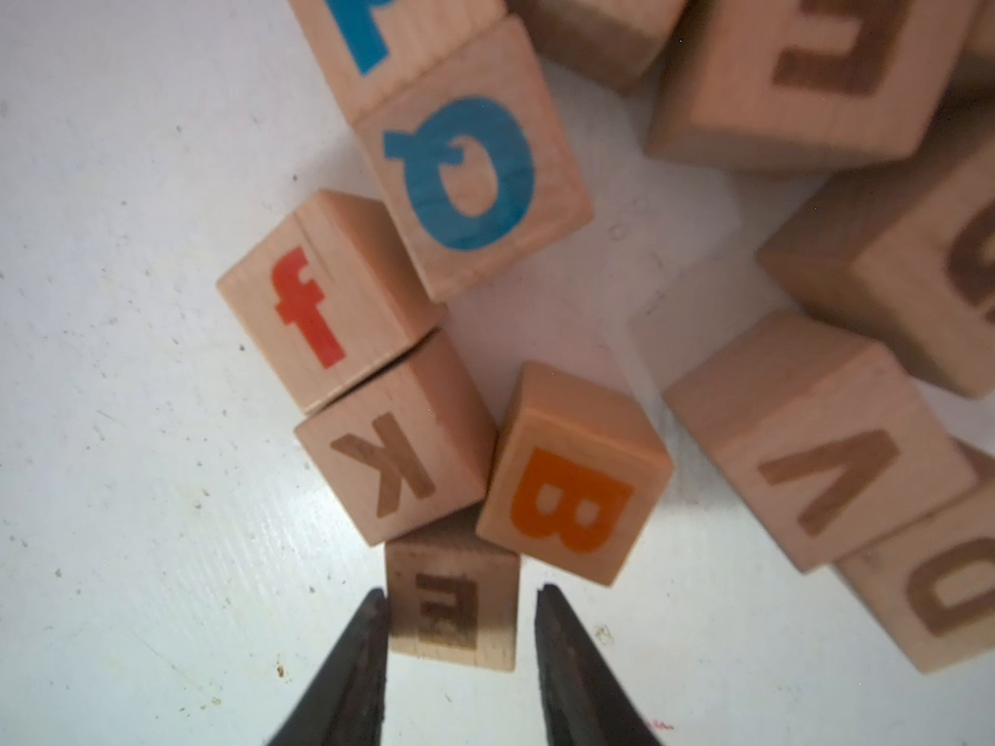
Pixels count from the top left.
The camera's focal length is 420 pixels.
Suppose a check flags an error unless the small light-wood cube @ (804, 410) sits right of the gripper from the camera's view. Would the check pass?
Yes.
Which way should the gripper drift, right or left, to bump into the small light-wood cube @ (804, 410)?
Right.
